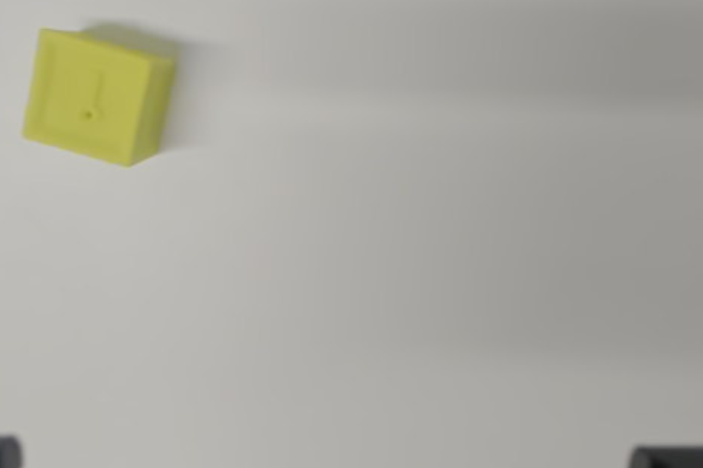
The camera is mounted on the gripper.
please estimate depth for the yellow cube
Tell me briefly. The depth is 379 mm.
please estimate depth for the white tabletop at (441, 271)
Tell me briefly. The depth is 449 mm.
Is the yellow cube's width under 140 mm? Yes
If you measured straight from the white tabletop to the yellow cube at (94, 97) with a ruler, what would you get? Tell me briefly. Looks like 211 mm.
